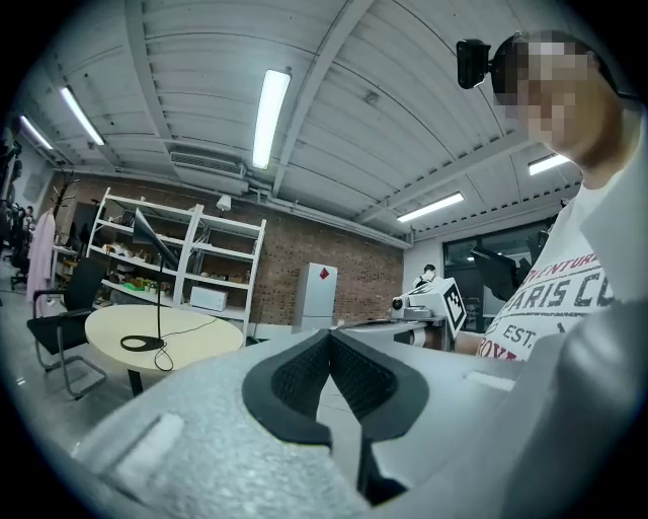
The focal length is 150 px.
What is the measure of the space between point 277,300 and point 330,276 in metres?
1.068

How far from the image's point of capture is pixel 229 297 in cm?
224.2

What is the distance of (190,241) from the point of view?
1.617 metres

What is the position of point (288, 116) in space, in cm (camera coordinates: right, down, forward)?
(-42.4, -155.0, 131.3)

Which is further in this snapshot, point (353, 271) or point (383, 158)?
point (353, 271)

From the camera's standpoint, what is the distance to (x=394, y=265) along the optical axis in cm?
396.8

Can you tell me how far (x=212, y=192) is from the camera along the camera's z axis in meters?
2.249

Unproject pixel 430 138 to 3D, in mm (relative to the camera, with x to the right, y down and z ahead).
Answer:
(1177, -1335, 1273)

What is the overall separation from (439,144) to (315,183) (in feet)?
6.328

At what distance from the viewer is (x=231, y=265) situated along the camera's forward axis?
233.0cm

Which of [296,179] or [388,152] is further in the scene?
[296,179]

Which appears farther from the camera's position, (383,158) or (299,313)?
(299,313)

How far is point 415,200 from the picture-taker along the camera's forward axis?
245.1 cm

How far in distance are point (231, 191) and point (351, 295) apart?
3.138m

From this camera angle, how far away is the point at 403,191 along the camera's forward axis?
2.240 meters

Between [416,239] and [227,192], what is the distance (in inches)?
174.99

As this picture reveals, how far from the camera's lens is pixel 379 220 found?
3.430 m
